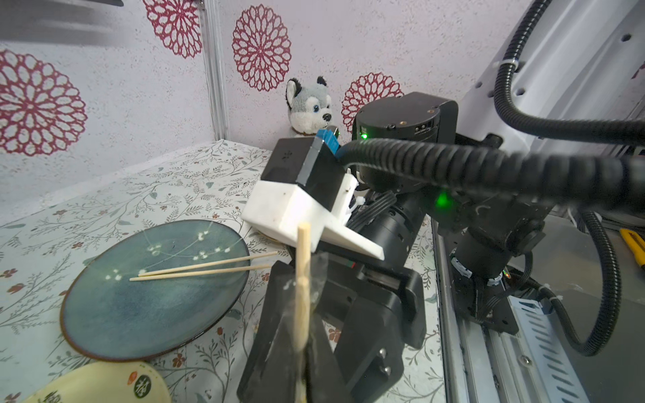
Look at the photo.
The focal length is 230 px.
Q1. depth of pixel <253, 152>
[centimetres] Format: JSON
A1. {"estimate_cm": 74.9}

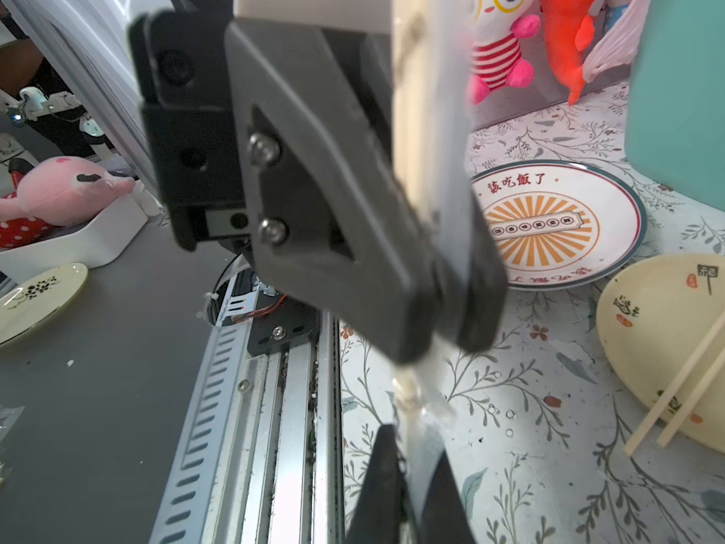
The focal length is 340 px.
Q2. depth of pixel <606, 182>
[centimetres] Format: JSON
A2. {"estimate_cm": 33.1}

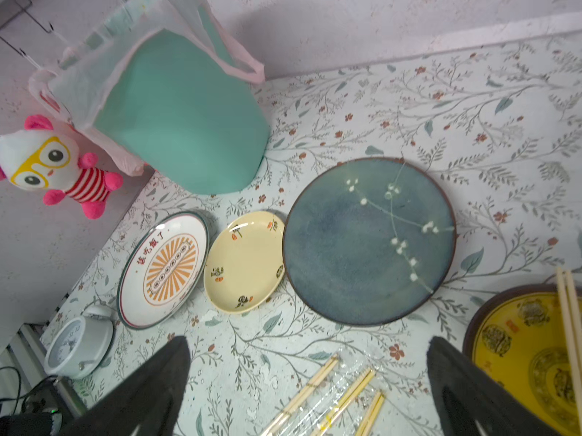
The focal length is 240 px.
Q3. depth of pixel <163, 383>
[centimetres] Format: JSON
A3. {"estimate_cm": 8.4}

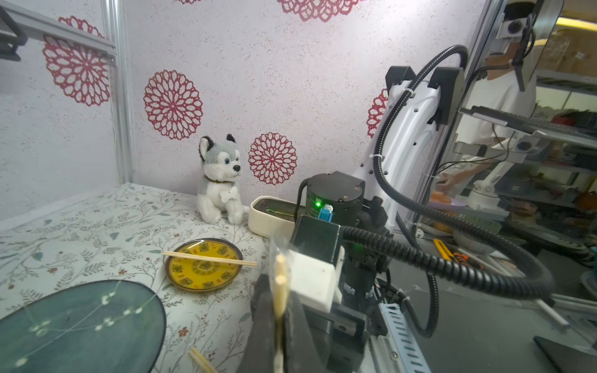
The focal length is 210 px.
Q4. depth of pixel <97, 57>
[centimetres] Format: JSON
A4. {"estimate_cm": 63.3}

